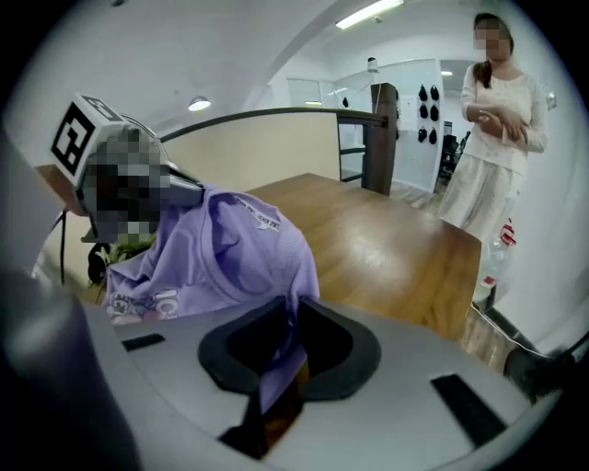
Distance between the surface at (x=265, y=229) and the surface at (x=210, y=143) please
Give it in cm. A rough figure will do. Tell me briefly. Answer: My estimate is 44 centimetres.
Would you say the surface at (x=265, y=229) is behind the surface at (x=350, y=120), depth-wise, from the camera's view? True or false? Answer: false
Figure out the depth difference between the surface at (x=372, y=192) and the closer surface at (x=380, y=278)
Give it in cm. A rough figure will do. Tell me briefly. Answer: 19 centimetres behind.
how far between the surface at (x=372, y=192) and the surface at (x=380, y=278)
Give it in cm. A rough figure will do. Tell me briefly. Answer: Best guess: 27 centimetres.
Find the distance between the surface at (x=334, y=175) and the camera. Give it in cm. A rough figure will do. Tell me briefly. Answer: Looks like 65 centimetres.
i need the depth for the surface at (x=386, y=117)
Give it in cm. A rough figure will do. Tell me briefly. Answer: Its depth is about 72 centimetres.
